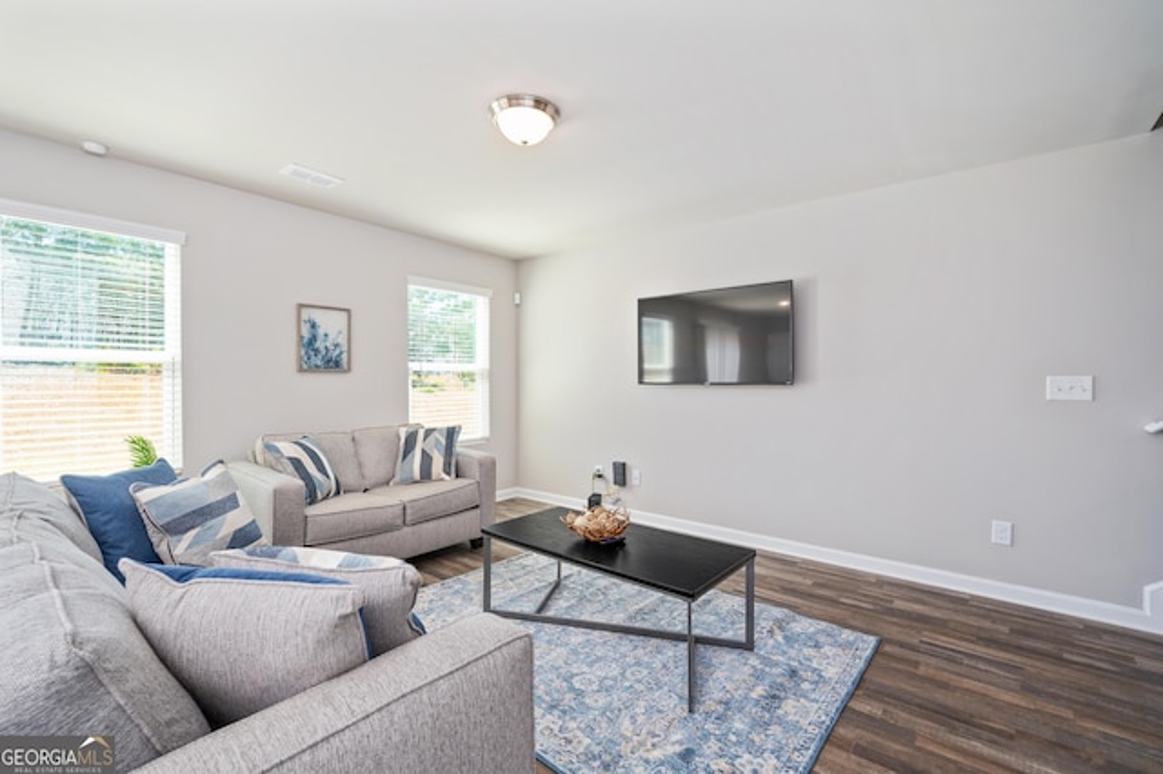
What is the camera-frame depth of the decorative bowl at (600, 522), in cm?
251.2
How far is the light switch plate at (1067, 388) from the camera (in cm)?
286.0
